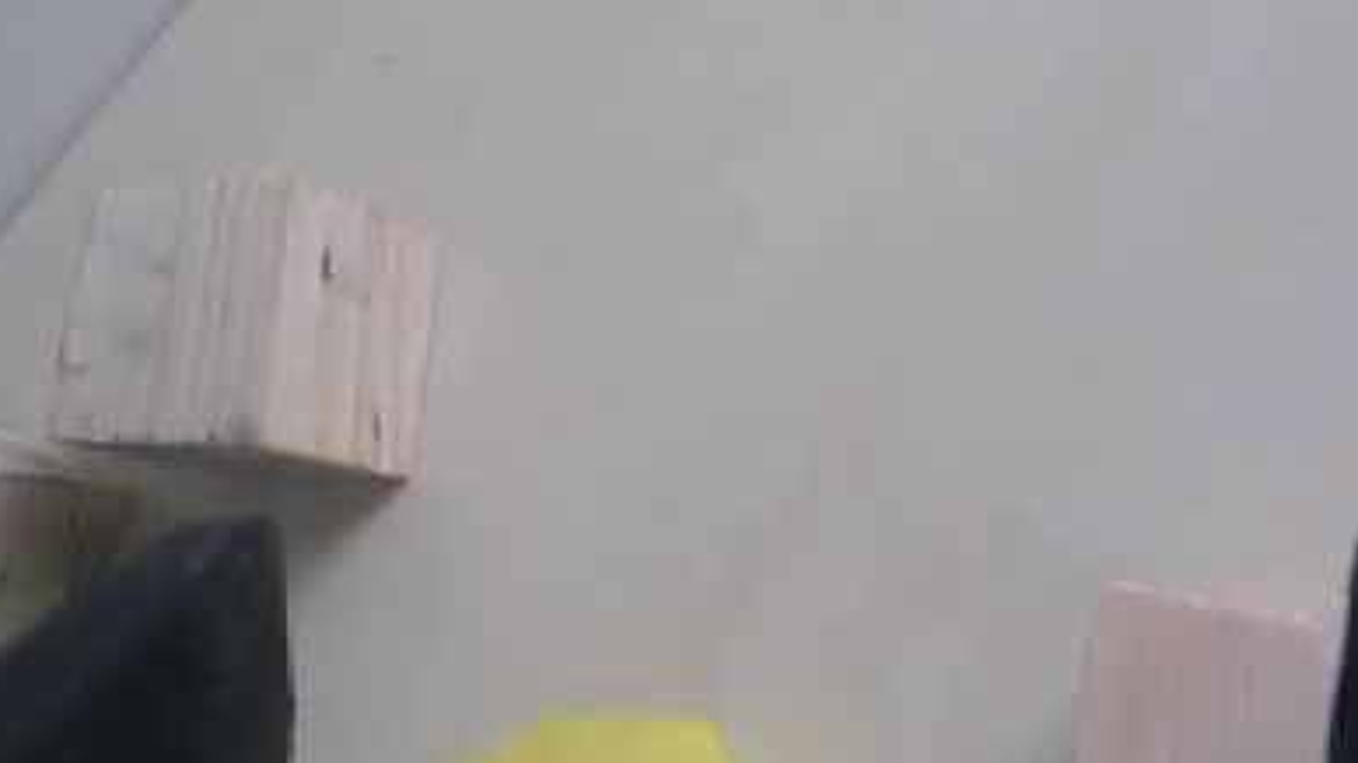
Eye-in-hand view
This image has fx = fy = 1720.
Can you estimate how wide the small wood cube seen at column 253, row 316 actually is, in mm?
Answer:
The small wood cube seen at column 253, row 316: about 68 mm.
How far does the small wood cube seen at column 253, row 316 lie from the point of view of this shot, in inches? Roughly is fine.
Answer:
It's 13 in away.
